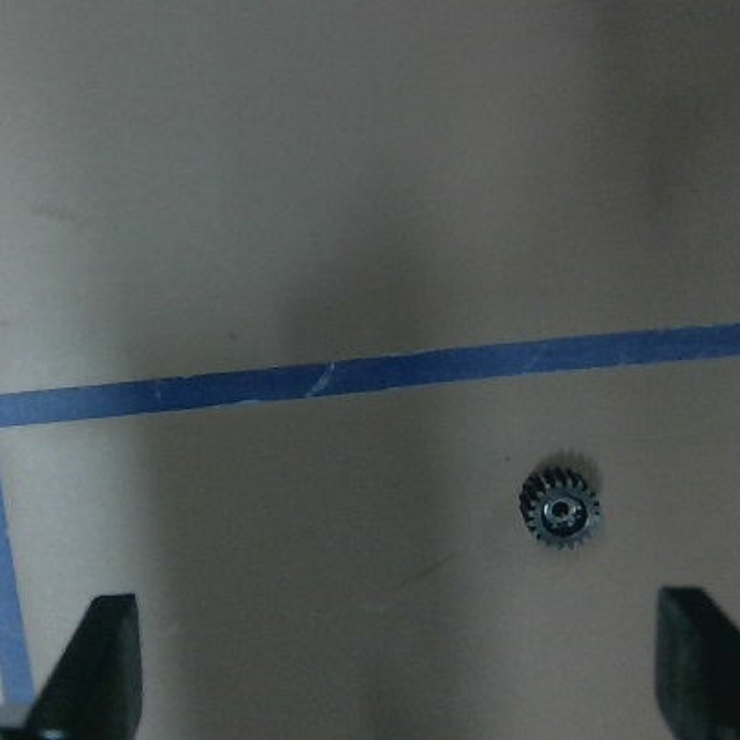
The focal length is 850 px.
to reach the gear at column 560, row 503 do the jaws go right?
yes
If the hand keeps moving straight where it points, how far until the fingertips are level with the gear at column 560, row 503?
Approximately 9.1 cm.
